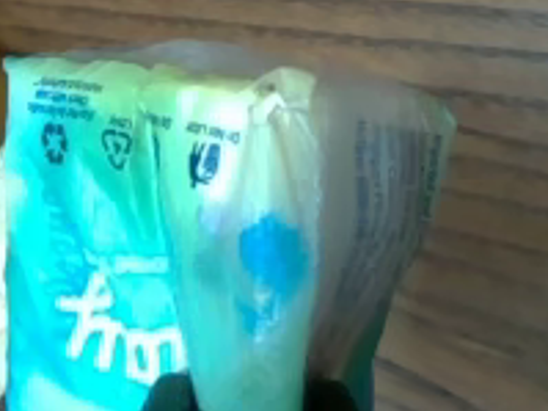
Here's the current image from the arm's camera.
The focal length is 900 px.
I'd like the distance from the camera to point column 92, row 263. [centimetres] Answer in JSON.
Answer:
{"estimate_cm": 10.6}
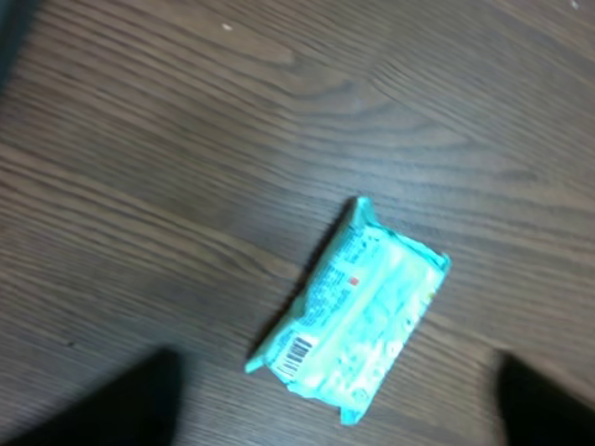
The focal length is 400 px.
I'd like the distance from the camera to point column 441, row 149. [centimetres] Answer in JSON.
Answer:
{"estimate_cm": 26.4}
